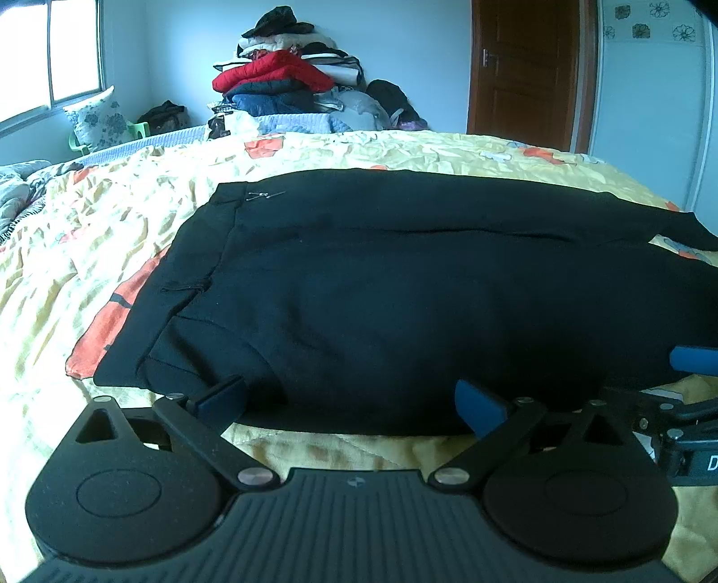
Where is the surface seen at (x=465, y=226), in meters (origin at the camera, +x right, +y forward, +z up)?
(0.094, 0.271, 0.064)

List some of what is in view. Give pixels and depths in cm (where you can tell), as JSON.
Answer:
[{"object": "yellow patterned bedspread", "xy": [67, 251]}, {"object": "green chair", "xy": [139, 130], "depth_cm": 170.9}, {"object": "brown door", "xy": [525, 67], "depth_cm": 182.3}]

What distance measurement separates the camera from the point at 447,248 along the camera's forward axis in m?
0.250

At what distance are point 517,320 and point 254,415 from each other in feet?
0.525

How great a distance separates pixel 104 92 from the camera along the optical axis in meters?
1.460

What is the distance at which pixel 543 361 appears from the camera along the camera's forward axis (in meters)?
0.167

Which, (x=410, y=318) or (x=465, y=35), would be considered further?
(x=465, y=35)

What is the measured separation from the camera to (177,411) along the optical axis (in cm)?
8.2

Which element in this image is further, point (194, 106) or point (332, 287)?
point (194, 106)

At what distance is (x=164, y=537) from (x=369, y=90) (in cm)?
252.6

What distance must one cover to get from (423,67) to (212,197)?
238.0 cm

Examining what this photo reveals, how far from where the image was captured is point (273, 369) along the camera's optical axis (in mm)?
165

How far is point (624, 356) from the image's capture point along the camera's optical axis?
0.165m

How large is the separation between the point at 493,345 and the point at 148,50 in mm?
3378

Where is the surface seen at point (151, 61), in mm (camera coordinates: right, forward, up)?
(-1801, 1936, 2101)

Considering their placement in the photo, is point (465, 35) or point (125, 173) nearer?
point (125, 173)

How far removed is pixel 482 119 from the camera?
7.026 ft

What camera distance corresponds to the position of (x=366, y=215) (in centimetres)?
28.3
